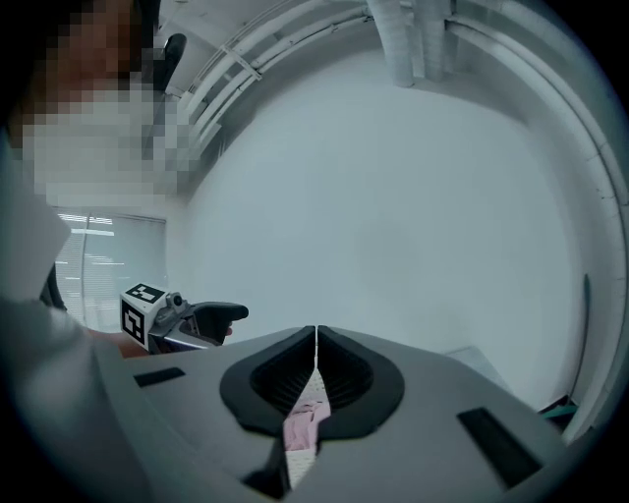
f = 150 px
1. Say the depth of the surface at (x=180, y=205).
That's 1715 mm.
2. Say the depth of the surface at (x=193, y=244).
That's 1501 mm.
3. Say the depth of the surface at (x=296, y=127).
That's 797 mm.
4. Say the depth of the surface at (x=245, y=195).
That's 979 mm.
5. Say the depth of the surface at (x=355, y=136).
That's 610 mm.
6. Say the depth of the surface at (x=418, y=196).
That's 485 mm.
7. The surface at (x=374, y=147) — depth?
Estimated at 566 mm.
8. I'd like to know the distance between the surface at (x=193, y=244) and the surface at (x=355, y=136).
Looks like 1952 mm.
